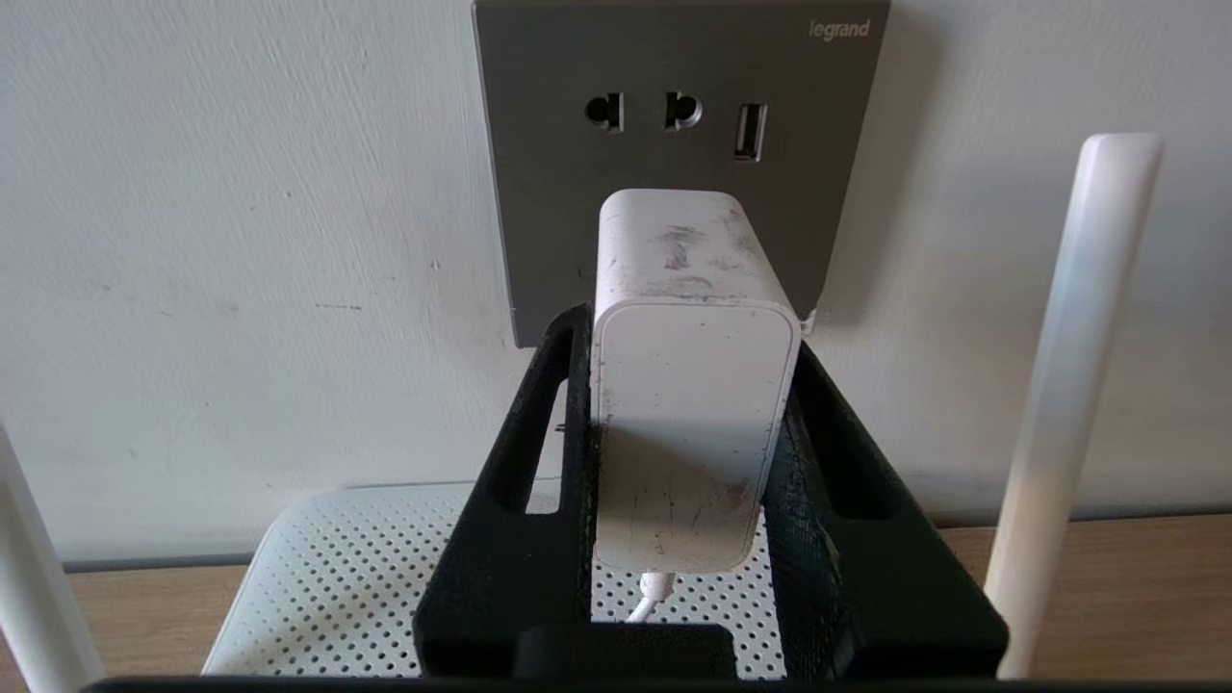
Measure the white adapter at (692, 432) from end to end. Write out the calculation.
Physical span: about 7.0 cm
Endpoints: (687, 572), (701, 192)
Span in pixels = sqrt((701 - 687)^2 + (572 - 192)^2) = 380 px
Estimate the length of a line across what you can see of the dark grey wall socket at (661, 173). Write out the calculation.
Physical span: about 9.2 cm
Endpoints: (495, 173), (849, 173)
Span in pixels = 849 - 495 = 354 px
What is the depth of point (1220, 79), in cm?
18.2
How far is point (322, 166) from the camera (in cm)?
16.5
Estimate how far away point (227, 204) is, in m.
0.169
